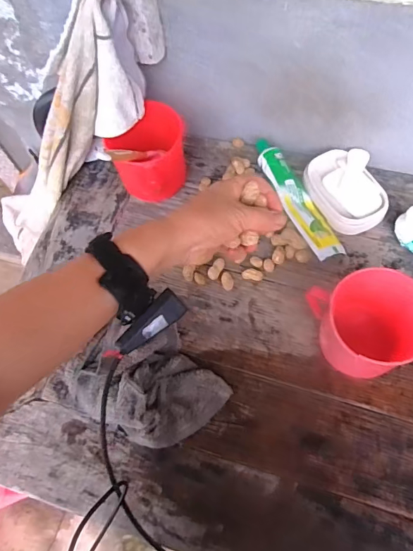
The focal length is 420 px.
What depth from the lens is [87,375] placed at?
1.500ft

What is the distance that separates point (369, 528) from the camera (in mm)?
416

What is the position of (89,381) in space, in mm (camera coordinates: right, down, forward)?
(-127, 114, 453)

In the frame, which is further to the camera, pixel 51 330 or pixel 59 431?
pixel 59 431

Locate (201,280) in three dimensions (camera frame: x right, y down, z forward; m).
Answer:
(-0.006, 0.007, 0.543)

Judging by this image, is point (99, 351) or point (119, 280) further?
point (99, 351)

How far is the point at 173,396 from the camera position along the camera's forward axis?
0.465 metres

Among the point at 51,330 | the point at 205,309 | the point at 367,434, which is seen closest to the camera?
the point at 51,330

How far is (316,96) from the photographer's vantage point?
522 millimetres

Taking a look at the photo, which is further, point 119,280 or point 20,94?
point 20,94

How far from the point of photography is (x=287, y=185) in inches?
21.79

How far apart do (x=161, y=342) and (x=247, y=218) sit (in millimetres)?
168

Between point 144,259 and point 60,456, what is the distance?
10.17 inches

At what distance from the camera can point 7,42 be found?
59.4 cm

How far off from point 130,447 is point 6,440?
0.140m

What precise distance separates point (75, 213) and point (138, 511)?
385 mm

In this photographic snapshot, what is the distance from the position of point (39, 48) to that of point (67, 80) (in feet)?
0.594

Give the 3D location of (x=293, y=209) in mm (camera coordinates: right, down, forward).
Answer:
(112, -85, 540)

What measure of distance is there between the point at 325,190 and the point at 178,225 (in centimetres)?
27.2

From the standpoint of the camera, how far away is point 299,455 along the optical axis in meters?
0.445

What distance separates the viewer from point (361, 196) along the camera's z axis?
552mm

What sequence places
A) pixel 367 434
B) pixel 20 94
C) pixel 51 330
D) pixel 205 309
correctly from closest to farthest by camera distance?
1. pixel 51 330
2. pixel 367 434
3. pixel 205 309
4. pixel 20 94

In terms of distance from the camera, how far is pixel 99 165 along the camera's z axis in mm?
603
